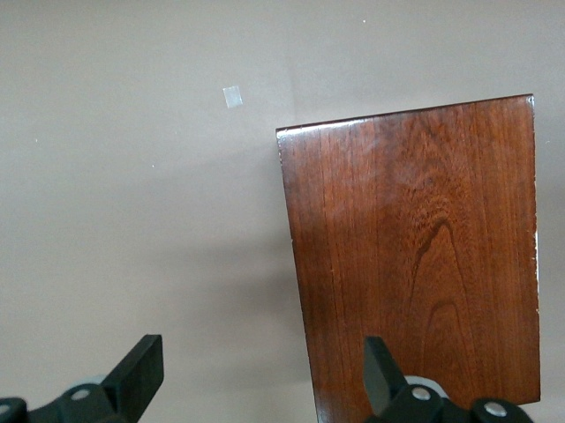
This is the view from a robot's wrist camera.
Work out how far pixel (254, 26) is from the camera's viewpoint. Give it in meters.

Roughly 0.514 meters from the viewpoint.

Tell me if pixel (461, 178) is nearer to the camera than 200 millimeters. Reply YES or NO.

NO

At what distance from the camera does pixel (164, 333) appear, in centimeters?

It's roughly 58.5 centimeters from the lens.

